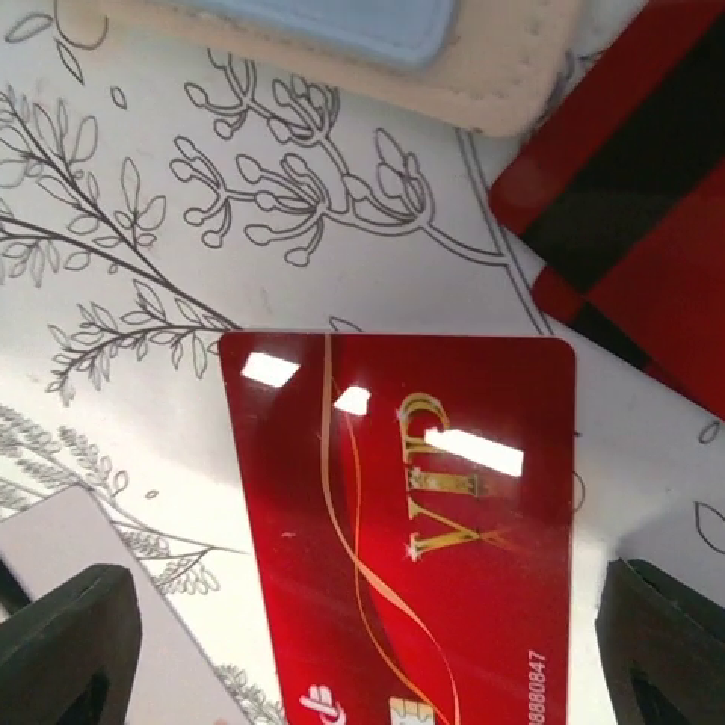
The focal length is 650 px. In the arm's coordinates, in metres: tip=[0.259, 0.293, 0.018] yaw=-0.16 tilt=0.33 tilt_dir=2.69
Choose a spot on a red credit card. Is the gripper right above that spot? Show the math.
Red credit card: at (405, 431)
Spot straight below the gripper: (399, 551)
Error right in the picture ≈ 0.002 m
Error up in the picture ≈ 0.022 m
Picture right, in the arm's axes = (cos(yaw), sin(yaw)) = (cos(-0.16), sin(-0.16)) = (0.987, -0.159)
Picture up, in the arm's axes = (-sin(yaw), cos(yaw)) = (0.159, 0.987)
Move = error right · picture right + error up · picture up = 0.002 · (0.987, -0.159) + 0.022 · (0.159, 0.987) = (0.005, 0.021) m
Target = tip + move = (0.259, 0.293) + (0.005, 0.021) = (0.264, 0.314) m
Distance to move = √(0.005² + 0.021²) = 0.022 m
Lined up (within 0.02 m)? 0.022 ≥ 0.02, so no
